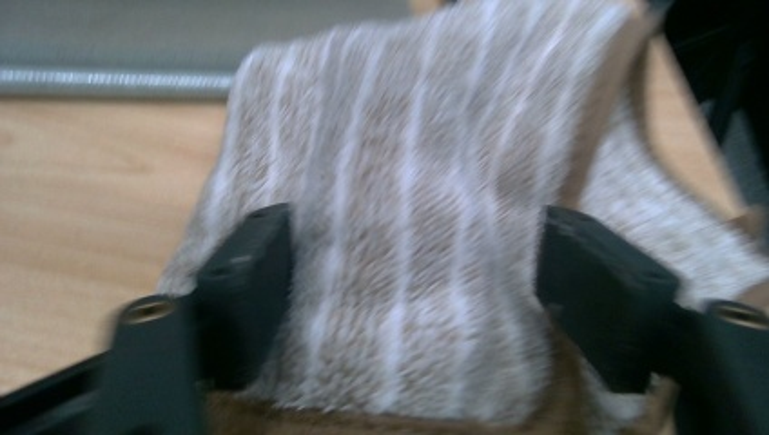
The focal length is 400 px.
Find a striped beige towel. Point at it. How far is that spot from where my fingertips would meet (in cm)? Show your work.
Where the fingertips would meet: at (415, 240), depth ~ 11.2 cm
Striped beige towel: at (423, 125), depth ~ 10.0 cm
Forward = object depth - fingertip depth = 10.0 - 11.2 = -1.2 cm
Right of the fingertips ~ 0.1 cm
Down from the fingertips ~ -3.0 cm
Distance = sqrt(forward**2 + right**2 + down**2) = sqrt((-1.2)**2 + 0.1**2 + (-3.0)**2) = 3.2 cm
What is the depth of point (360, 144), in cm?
10.0
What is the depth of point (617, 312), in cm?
6.8
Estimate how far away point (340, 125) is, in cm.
10.2
